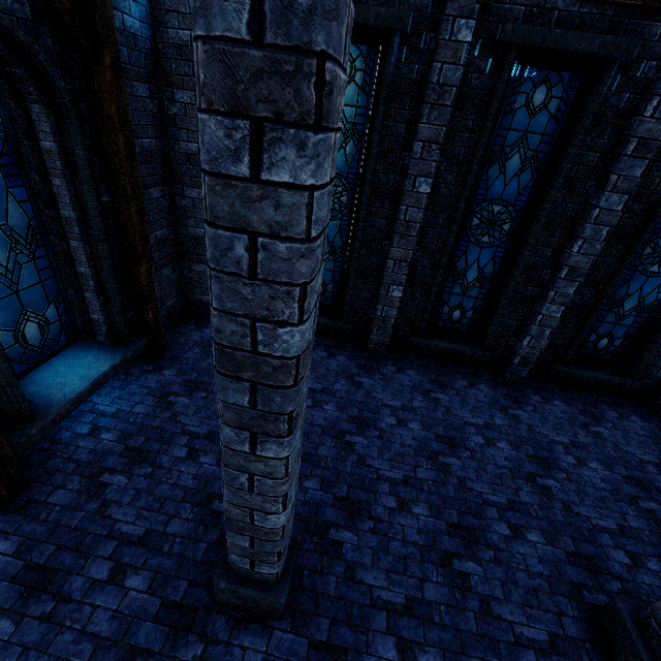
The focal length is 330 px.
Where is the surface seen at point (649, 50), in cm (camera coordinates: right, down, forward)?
(427, -376, 443)

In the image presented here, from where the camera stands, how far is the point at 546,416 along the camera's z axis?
20.8 ft

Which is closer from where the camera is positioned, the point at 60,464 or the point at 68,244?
the point at 60,464

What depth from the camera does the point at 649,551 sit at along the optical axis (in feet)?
14.3

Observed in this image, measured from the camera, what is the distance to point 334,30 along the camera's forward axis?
1.06m

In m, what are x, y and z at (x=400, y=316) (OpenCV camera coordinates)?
(1.49, -0.30, 7.06)

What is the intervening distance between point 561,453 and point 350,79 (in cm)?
711

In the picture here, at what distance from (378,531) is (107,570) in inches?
118

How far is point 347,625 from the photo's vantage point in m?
3.31

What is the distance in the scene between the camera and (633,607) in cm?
331

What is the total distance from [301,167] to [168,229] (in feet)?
20.4

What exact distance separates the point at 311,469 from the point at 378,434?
1307 mm

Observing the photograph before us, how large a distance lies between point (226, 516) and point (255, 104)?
8.89 ft

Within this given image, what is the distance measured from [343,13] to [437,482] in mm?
5180

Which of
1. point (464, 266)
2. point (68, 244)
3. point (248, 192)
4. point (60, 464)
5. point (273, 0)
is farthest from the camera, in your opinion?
point (464, 266)

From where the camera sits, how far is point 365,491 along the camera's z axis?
4562mm

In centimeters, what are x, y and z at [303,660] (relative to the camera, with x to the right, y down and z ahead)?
(-25, 305, 306)

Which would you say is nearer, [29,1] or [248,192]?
[248,192]

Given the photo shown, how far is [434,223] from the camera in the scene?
6.00 m

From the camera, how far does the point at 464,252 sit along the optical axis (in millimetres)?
6398

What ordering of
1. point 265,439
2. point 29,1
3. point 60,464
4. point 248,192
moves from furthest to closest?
point 60,464 → point 29,1 → point 265,439 → point 248,192

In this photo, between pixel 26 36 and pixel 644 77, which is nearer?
pixel 26 36

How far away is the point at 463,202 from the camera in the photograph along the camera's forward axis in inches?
222
